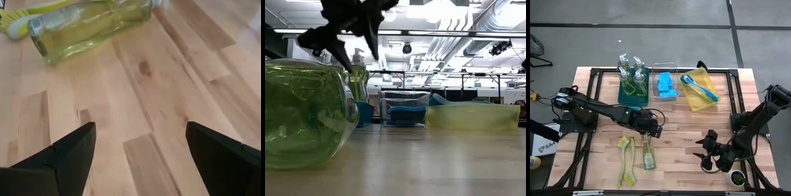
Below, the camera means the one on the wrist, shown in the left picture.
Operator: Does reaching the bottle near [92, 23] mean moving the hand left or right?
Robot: Going by the photo, left.
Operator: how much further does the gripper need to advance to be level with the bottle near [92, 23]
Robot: Still 219 mm.
